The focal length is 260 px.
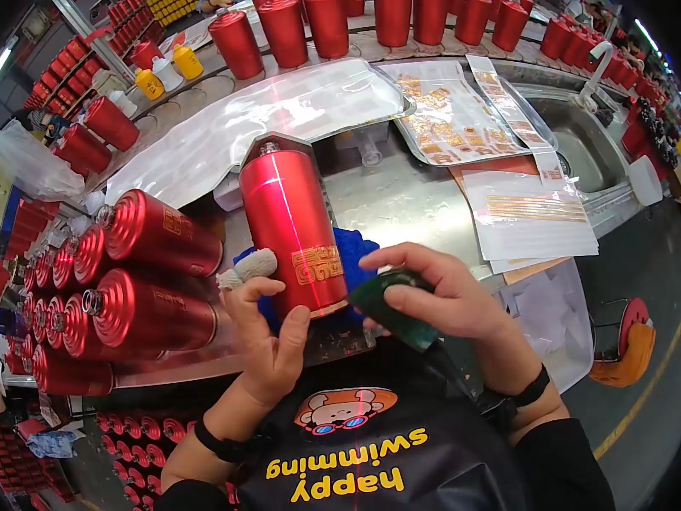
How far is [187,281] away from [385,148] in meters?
0.382

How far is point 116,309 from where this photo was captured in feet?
0.572

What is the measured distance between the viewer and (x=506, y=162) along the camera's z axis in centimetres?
36.3

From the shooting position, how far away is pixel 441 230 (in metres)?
0.350

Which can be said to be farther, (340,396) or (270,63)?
(270,63)

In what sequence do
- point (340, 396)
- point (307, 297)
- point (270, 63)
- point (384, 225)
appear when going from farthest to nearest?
point (270, 63) → point (384, 225) → point (340, 396) → point (307, 297)

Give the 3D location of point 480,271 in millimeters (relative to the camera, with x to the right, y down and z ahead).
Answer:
(195, 20, 326)

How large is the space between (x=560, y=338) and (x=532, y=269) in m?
0.841

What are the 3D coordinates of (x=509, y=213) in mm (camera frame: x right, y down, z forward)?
(260, -67, 338)

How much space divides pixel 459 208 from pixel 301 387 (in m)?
0.346

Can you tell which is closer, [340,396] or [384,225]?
[340,396]

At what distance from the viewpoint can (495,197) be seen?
351 mm

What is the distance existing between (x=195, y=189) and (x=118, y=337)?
0.241 metres

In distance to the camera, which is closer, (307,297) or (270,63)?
(307,297)

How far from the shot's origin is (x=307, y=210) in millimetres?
251

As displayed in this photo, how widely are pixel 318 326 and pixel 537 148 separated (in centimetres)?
50.2

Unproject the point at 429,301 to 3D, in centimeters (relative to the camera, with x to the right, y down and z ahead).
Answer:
(6.9, 3.5, 19.5)

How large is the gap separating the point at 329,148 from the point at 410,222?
0.179 meters

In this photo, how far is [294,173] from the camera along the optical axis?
0.254 meters

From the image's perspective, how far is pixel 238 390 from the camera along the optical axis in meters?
0.225

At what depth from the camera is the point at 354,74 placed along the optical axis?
39.7 centimetres

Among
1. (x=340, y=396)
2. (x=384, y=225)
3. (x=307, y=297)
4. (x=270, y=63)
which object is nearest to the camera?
(x=307, y=297)

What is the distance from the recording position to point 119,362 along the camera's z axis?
30.7 cm
